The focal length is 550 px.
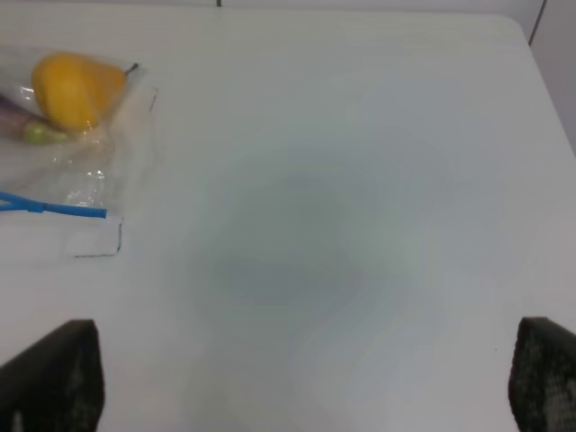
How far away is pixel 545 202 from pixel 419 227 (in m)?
0.123

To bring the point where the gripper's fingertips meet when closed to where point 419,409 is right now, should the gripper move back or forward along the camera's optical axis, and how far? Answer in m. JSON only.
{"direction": "forward", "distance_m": 0.259}

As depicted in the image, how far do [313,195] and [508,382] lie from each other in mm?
222

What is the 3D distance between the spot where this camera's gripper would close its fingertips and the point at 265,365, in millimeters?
290

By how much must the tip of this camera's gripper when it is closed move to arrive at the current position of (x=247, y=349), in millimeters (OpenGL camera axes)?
(-34, -69, -287)

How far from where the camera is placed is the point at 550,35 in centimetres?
69.4

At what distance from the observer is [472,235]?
47.8 centimetres

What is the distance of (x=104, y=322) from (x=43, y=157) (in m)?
0.205

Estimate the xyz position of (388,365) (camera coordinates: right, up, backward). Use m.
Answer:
(0.071, -0.108, -0.399)

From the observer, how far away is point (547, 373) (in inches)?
4.10

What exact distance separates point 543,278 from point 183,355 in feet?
0.960

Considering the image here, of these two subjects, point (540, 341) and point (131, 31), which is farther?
point (131, 31)

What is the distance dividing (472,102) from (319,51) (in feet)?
0.618

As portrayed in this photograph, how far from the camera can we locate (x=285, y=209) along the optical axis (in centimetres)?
49.7

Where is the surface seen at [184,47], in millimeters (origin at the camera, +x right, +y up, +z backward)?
(-127, 204, -662)

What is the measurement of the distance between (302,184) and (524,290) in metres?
0.210

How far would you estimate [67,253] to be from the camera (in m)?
0.463

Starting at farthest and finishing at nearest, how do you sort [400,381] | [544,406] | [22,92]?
[22,92], [400,381], [544,406]

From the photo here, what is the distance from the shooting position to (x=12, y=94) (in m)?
0.591

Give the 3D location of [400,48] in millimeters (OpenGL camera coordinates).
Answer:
(133, 203, -665)

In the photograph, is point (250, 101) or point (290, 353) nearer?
point (290, 353)

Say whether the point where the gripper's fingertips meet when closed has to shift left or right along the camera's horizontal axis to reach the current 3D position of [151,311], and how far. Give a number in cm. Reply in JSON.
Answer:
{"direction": "left", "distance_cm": 11.0}

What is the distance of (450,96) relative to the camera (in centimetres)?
60.4

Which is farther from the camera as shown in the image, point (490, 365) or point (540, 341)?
point (490, 365)

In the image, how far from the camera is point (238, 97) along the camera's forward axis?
0.601m

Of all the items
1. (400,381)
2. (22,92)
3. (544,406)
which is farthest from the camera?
(22,92)

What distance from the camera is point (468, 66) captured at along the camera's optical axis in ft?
2.108
